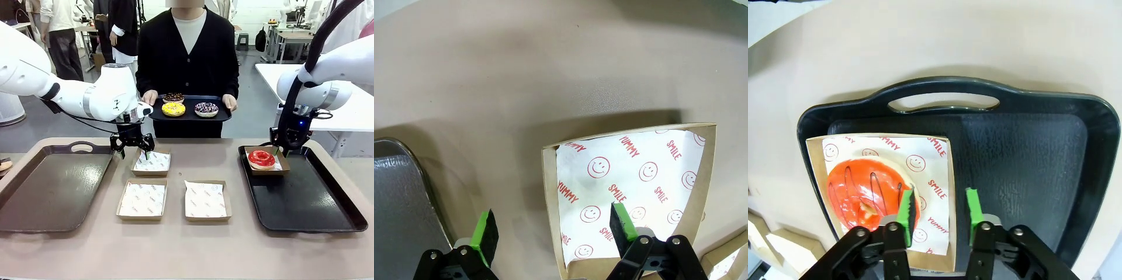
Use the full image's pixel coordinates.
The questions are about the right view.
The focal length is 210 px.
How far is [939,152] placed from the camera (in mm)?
165

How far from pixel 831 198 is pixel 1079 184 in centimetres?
23.3

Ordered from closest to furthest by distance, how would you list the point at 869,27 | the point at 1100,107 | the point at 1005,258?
1. the point at 1005,258
2. the point at 1100,107
3. the point at 869,27

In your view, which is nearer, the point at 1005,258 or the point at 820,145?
the point at 1005,258

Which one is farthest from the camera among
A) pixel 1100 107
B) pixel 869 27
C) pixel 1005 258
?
pixel 869 27

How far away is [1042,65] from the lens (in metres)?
0.141

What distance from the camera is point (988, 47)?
0.144 m

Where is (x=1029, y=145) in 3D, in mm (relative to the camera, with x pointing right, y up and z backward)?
(76, -1, -164)

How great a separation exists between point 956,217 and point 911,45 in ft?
0.533

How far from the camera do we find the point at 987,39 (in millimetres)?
142

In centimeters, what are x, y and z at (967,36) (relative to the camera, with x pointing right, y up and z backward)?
(2.3, 8.1, -14.4)

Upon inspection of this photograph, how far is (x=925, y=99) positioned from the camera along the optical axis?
0.165m

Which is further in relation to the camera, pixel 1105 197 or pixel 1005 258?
pixel 1105 197

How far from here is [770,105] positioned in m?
0.200

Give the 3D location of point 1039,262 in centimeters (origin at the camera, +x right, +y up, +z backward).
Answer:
(4.3, -5.0, -7.3)

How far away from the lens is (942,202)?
0.182 meters

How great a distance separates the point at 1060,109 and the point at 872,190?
0.161 metres

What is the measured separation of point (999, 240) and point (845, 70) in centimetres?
17.7

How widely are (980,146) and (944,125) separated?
0.035 metres

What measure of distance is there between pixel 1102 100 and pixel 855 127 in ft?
0.683

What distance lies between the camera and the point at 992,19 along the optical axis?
13.5cm

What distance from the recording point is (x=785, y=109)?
0.648ft

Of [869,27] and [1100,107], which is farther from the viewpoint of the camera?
[869,27]
